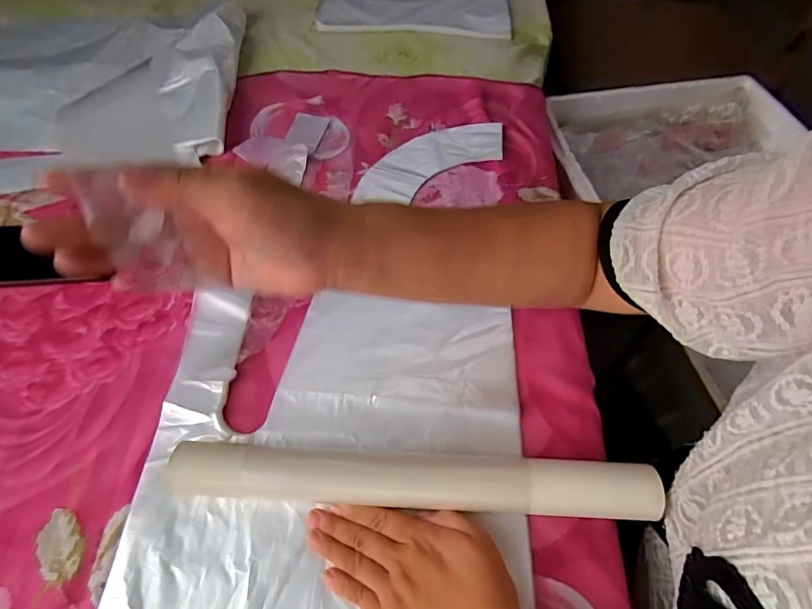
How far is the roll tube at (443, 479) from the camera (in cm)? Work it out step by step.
Edge pixels: (166, 467), (664, 492)
Real size: about 38.2 cm
Apparent size = sqrt((664 - 166)^2 + (492 - 467)^2) = 499 px
Focal length: about 440 px
Depth = focal length * real size / apparent size = 440 * 38.2 / 499 = 33.7 cm
